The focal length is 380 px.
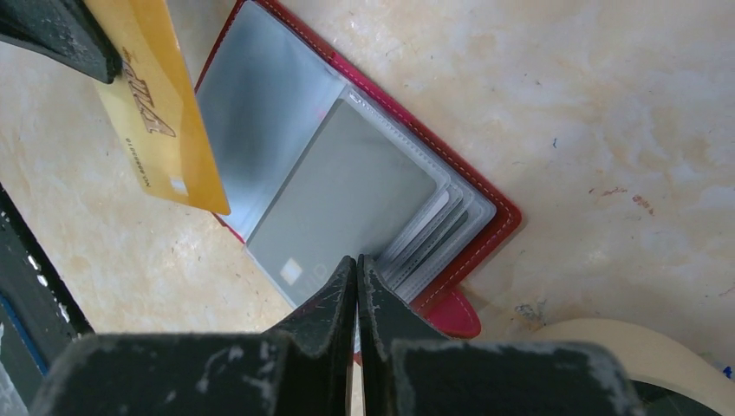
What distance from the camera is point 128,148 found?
0.162m

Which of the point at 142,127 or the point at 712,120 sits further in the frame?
the point at 142,127

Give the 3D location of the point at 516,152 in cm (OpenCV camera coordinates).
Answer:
(5.5, -2.2, 13.9)

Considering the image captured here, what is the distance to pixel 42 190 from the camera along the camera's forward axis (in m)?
0.272

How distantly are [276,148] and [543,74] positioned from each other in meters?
0.112

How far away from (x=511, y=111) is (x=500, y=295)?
0.234 ft

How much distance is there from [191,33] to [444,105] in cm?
13.8

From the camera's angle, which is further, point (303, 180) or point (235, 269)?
point (235, 269)

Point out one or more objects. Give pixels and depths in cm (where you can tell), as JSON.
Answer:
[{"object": "beige rounded tray", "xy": [624, 356]}, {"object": "grey card", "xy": [347, 191], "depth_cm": 15.1}, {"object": "gold credit card", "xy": [160, 113], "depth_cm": 14.1}]

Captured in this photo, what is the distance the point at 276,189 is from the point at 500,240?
0.100 metres

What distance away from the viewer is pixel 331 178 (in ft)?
0.503

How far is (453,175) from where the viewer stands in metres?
0.135

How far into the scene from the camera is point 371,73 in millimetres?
156

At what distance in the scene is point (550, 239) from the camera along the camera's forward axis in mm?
139

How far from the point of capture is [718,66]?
0.112 metres

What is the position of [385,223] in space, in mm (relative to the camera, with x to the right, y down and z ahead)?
(7, 5, 145)

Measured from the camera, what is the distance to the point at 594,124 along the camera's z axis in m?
0.127

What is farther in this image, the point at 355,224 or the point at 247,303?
the point at 247,303
